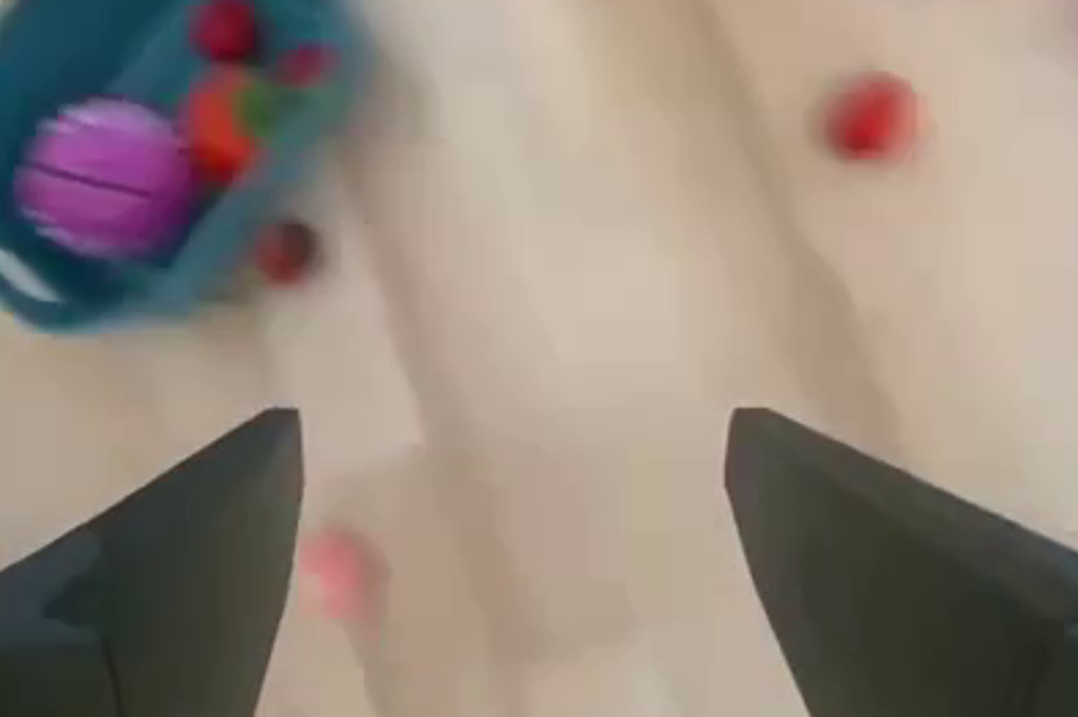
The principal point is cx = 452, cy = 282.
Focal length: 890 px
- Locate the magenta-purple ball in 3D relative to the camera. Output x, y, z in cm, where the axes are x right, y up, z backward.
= -11.5, 3.5, -29.6
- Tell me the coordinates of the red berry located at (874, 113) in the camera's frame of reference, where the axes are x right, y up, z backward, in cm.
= 13.0, 5.2, -26.7
